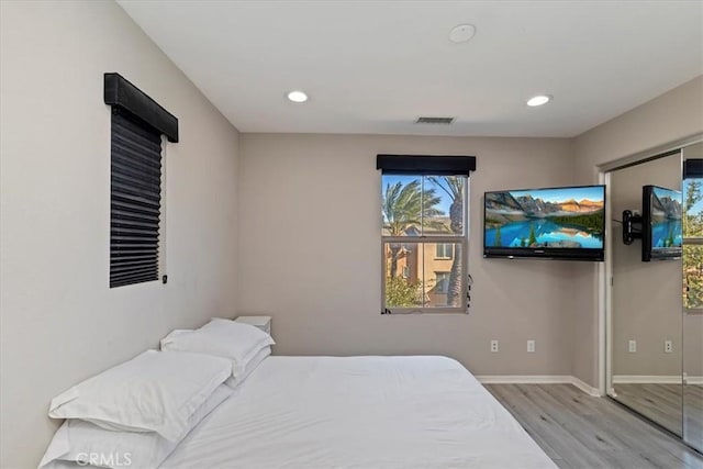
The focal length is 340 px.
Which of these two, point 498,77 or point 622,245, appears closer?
point 498,77

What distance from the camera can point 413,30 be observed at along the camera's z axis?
1.85 meters

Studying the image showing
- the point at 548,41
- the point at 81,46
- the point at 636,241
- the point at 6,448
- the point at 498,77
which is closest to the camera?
the point at 6,448

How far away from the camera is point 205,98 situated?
271 centimetres

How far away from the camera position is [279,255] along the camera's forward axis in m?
3.58

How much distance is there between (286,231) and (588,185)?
10.3 ft

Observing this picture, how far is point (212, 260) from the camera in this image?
2875 millimetres

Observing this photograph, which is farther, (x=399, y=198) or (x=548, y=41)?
(x=399, y=198)

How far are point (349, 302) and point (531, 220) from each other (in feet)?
6.59

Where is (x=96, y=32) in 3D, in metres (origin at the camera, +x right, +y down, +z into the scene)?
(-1.14, -0.90, 1.51)

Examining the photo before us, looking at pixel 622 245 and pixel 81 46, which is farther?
pixel 622 245

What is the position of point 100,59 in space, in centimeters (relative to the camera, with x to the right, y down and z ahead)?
(-114, -79, 154)

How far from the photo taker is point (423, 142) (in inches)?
144

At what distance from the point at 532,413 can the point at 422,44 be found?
3025 mm

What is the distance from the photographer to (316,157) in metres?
3.59

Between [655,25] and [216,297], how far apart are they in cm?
343

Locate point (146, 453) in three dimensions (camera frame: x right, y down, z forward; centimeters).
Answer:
(-75, 80, 125)

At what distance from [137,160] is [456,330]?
3.21 m

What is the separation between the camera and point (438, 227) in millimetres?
3742

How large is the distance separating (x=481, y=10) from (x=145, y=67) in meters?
1.81

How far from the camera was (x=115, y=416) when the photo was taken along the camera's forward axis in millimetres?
1268

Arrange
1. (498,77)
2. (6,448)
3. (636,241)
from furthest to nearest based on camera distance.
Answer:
(636,241) → (498,77) → (6,448)

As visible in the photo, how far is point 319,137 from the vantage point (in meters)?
3.60
